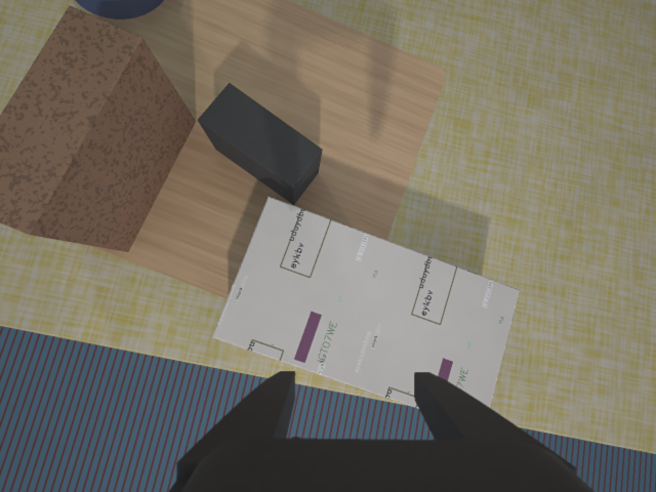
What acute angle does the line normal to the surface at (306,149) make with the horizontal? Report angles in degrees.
~90°
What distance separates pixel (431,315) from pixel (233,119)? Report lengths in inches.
~7.5 inches
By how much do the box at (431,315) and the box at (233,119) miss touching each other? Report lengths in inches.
~0.4 inches
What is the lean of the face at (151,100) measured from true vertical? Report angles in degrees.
~0°
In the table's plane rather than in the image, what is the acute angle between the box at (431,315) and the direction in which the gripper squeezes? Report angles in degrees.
~19°
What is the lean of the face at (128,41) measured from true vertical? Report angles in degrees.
~90°
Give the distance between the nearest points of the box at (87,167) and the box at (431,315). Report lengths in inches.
~3.6 inches
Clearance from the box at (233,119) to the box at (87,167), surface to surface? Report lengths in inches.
~1.0 inches
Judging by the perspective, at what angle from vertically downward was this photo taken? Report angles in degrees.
~9°
